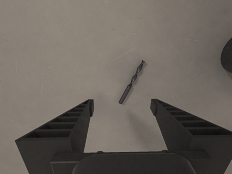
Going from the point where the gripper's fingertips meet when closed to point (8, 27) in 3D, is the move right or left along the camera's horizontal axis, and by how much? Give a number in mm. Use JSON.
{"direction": "left", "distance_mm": 138}

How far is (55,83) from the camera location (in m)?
0.181

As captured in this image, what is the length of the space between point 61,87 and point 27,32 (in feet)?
0.264

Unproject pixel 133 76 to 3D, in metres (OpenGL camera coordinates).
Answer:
(0.024, 0.016, -0.176)

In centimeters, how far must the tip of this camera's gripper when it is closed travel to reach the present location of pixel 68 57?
9.8

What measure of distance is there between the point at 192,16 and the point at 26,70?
0.228 meters

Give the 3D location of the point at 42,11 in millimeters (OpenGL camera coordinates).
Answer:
(-86, 89, -145)

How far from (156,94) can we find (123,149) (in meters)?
0.127

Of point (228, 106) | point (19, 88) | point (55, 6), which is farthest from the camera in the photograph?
point (228, 106)

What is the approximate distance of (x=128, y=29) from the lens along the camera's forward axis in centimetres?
15.6

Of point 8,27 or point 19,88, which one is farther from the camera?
point 19,88

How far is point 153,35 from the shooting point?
0.521 ft

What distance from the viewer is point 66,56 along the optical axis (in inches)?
6.55

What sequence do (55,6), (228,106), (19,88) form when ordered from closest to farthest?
1. (55,6)
2. (19,88)
3. (228,106)

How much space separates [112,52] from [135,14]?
0.052 metres

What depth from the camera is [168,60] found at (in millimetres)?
172

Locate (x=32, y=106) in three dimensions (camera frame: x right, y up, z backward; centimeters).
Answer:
(-13.1, -3.1, -19.5)

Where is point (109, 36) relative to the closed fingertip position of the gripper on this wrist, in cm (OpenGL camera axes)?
(-1.5, 8.2, -2.3)

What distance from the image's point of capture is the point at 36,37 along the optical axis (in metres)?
0.156

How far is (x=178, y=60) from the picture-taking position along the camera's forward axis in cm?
17.3

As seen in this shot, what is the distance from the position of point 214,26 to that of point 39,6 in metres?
0.215

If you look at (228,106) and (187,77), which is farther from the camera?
(228,106)

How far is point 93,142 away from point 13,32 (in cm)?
20.5

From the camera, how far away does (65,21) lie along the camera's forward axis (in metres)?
0.150

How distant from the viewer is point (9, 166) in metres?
0.247
